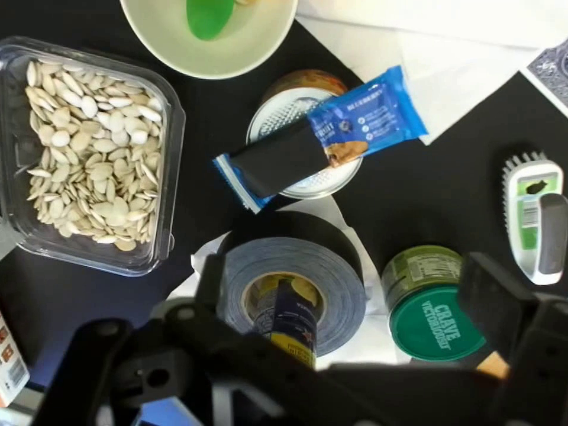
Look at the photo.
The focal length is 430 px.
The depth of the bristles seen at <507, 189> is 36 cm.
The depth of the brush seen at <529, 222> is 36 cm.
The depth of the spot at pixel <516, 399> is 8 cm.
